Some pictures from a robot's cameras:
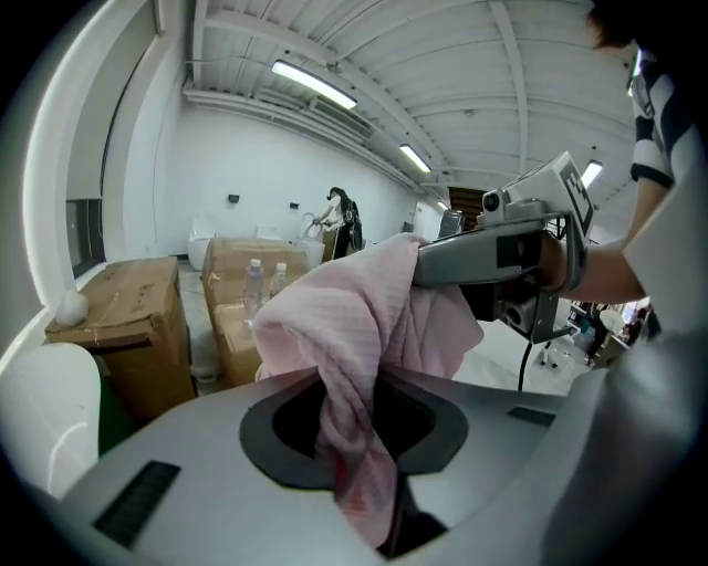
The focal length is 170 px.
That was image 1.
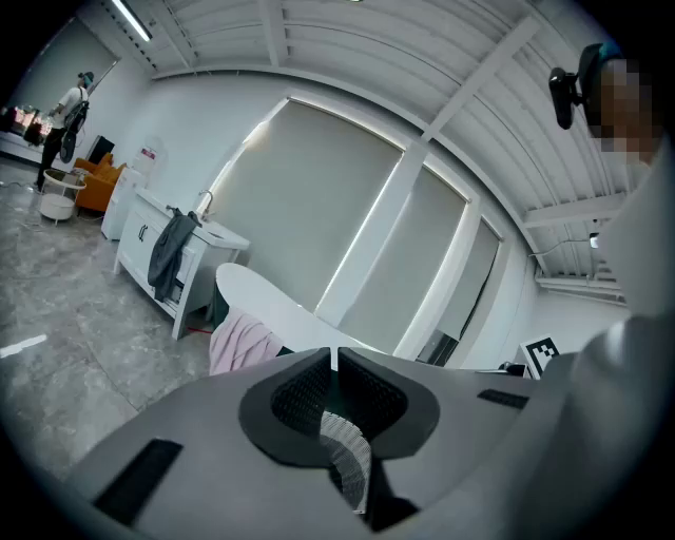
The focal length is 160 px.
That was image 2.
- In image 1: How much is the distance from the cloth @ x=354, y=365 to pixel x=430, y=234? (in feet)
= 19
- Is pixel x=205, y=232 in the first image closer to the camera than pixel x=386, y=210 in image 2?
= No
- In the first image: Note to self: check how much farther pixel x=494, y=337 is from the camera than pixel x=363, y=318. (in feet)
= 4
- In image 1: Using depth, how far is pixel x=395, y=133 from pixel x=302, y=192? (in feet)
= 6
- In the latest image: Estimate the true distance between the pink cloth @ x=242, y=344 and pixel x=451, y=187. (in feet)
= 8
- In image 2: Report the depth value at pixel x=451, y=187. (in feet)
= 5
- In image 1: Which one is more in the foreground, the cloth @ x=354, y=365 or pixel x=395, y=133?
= cloth @ x=354, y=365
